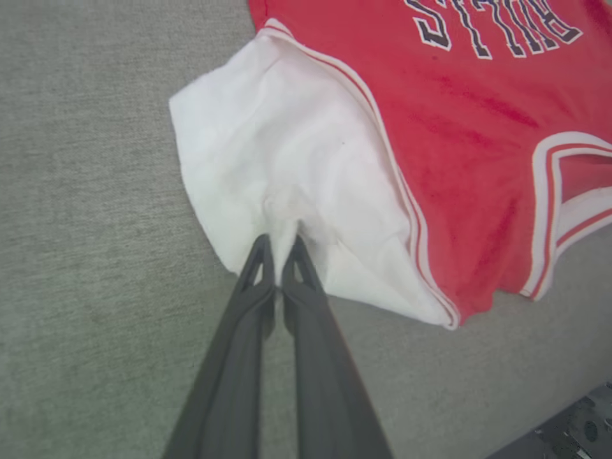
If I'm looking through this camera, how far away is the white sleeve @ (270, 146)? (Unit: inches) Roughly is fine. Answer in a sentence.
In this image, the depth of the white sleeve @ (270, 146) is roughly 5in.
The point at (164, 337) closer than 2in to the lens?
no
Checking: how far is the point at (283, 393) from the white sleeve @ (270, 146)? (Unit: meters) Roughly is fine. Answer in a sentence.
The straight-line distance between the point at (283, 393) and the white sleeve @ (270, 146) is 0.10m.
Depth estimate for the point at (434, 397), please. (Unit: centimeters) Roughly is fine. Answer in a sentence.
The point at (434, 397) sits 14cm from the camera.
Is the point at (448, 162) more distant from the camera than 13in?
no
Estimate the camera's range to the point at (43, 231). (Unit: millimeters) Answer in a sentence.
The point at (43, 231) lies at roughly 111mm from the camera.
